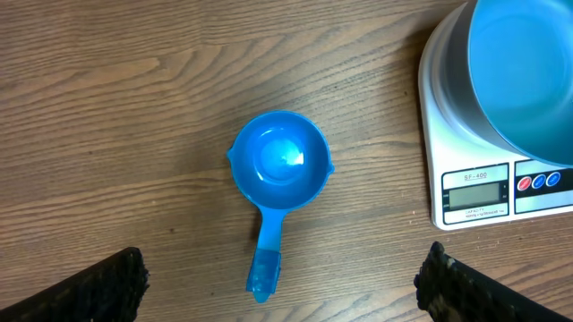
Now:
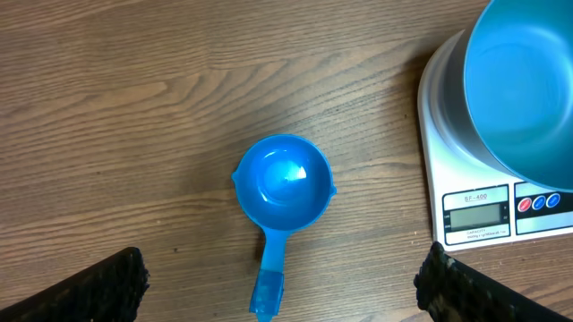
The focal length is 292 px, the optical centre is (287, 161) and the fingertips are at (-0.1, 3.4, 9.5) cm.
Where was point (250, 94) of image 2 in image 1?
[246, 70]
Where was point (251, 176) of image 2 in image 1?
[247, 155]
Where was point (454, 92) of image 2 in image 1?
[457, 68]
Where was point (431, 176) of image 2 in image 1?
[430, 155]
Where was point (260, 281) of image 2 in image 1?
[257, 260]
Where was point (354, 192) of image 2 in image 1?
[352, 172]
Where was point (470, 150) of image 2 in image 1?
[472, 128]
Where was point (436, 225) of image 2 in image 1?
[434, 205]
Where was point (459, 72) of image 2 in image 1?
[463, 46]
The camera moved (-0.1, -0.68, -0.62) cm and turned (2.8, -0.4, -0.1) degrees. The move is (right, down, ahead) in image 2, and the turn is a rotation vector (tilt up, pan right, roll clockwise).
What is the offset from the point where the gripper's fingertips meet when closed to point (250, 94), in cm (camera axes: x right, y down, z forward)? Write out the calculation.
Same point in image 1: (246, 70)
Lens distortion: small
With the camera's turn undone = (246, 70) rotated by (-2.8, 0.4, 0.1) degrees = (249, 85)
Parallax in y = 85 − 94 = -9 px, too small to triangulate
Depth ≈ 30.5 cm
Right of the camera = (x − centre x) × depth ÷ focal length = (250 − 287) × 30.5 ÷ 292 = -3.9 cm
Down from the camera = (y − centre y) × depth ÷ focal length = (94 − 161) × 30.5 ÷ 292 = -7.0 cm
From the fingertips = (right, down, depth) − fingertips = (-3.9, -7.0, 30.5) − (-0.1, 3.4, 9.5) = (-3.8, -10.4, 21.0) cm
Between the fingers? no
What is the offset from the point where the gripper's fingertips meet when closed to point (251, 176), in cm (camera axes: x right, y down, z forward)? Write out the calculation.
Same point in image 1: (247, 155)
Lens distortion: small
With the camera's turn undone = (247, 155) rotated by (-2.8, 0.4, 0.1) degrees = (249, 169)
Parallax in y = 169 − 176 = -7 px, too small to triangulate
Depth ≈ 29.0 cm
Right of the camera = (x − centre x) × depth ÷ focal length = (251 − 287) × 29.0 ÷ 292 = -3.6 cm
Down from the camera = (y − centre y) × depth ÷ focal length = (176 − 161) × 29.0 ÷ 292 = 1.5 cm
From the fingertips = (right, down, depth) − fingertips = (-3.6, 1.5, 29.0) − (-0.1, 3.4, 9.5) = (-3.5, -1.9, 19.5) cm
Between the fingers? no
